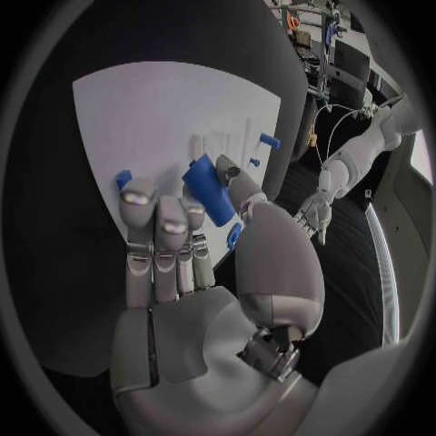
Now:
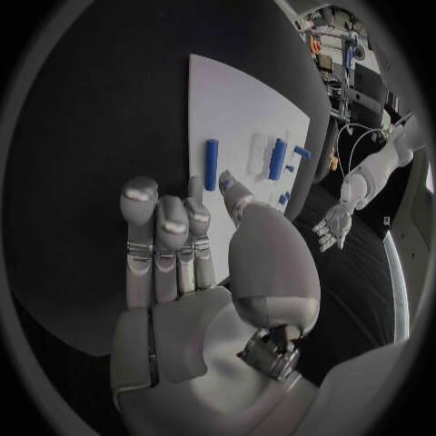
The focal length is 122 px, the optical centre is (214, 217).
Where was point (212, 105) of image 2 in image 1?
[118, 128]
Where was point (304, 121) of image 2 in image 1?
[276, 103]
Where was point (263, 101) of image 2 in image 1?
[204, 89]
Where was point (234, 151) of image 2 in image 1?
[166, 168]
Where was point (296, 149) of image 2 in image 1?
[263, 138]
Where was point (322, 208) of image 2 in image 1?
[301, 185]
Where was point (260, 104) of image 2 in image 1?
[198, 96]
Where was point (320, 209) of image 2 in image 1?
[300, 186]
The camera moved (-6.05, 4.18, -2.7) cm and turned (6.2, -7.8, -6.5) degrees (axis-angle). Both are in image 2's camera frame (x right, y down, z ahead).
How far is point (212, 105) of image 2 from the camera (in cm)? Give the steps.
In image 1: (118, 128)
Lens distortion: too large to triangulate
Depth ~ 11.6 cm
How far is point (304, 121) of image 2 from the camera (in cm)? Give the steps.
In image 1: (276, 103)
Lens distortion: too large to triangulate
Depth ~ 24.4 cm
